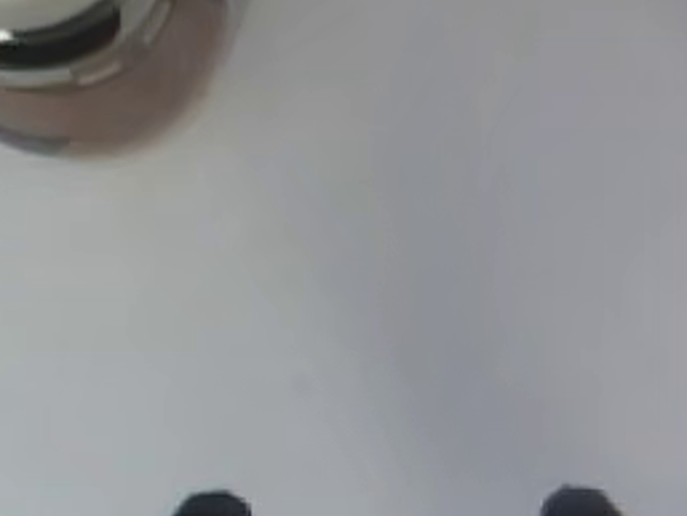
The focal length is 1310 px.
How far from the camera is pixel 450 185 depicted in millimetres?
314

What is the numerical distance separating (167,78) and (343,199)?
0.103m

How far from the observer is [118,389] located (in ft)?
1.010

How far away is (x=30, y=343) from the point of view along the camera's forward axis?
0.305 meters

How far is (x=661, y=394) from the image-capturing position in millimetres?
323

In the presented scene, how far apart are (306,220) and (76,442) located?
74 millimetres

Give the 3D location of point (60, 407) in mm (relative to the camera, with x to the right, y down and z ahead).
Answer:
(-66, 35, 307)

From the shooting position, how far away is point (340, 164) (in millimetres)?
311

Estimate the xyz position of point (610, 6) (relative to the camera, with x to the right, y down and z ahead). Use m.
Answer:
(0.065, -0.061, 0.316)

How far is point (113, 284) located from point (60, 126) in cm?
9.9

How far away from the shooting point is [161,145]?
306 millimetres

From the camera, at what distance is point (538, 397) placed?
1.049 ft

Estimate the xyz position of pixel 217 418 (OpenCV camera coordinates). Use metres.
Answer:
(-0.030, 0.038, 0.311)

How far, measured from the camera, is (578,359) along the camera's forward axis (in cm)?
32.0

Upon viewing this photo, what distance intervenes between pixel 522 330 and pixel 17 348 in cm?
11.9

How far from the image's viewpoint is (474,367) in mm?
317

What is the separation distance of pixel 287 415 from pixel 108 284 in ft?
0.171

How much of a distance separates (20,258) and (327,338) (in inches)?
2.89
